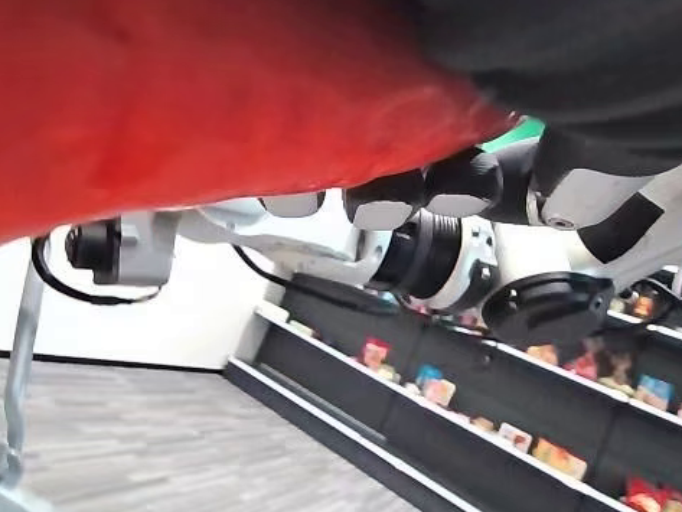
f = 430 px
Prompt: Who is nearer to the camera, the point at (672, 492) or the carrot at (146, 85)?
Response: the carrot at (146, 85)

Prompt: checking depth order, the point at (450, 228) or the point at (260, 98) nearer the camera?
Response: the point at (260, 98)

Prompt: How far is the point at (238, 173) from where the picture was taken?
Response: 64 millimeters

